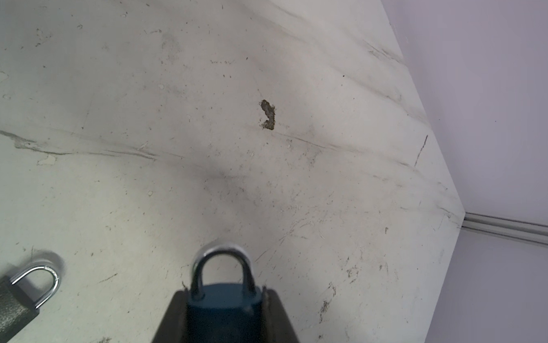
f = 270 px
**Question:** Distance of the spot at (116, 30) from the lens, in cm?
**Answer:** I'd estimate 18.6 cm.

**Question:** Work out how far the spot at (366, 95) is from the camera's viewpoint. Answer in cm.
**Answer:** 42.3 cm or so.

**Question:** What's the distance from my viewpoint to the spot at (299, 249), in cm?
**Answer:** I'd estimate 35.1 cm.

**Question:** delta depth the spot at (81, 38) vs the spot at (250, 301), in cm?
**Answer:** That's about 8.4 cm.

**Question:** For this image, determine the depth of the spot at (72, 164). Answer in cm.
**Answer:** Depth: 17.5 cm.

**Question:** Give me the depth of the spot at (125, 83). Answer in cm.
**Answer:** Roughly 19.5 cm.

